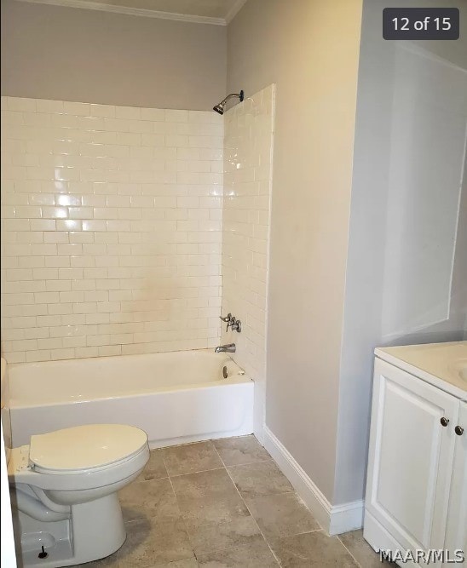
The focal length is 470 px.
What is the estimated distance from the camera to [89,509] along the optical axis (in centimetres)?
190

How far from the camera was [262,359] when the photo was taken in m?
2.79

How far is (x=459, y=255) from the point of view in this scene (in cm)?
202

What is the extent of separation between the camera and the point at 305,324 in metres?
2.25

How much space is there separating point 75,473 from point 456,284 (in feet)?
5.76

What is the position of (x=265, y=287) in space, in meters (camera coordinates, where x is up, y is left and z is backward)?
(-0.02, -0.19, -2.72)

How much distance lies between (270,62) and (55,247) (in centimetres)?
179

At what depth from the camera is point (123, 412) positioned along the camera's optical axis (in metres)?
2.70

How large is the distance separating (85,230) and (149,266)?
505 millimetres

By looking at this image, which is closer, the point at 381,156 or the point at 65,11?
the point at 381,156

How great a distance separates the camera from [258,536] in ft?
6.71

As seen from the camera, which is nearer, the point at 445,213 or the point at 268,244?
the point at 445,213

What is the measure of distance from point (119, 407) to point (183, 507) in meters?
0.71

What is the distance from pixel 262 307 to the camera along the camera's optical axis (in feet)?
9.11

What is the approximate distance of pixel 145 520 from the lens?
2.14 meters

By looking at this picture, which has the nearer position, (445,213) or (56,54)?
(445,213)

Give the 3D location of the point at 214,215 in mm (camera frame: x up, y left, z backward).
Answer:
(511, 142, -3451)

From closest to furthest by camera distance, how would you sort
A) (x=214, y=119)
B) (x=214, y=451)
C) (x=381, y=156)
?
(x=381, y=156)
(x=214, y=451)
(x=214, y=119)

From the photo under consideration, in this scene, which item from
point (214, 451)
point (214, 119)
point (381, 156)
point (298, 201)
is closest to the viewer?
point (381, 156)

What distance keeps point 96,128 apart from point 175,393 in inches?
71.6

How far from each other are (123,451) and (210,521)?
23.0 inches

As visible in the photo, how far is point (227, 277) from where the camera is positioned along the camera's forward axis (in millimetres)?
3406

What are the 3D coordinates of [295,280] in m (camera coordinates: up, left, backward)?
(0.02, -0.31, -2.35)
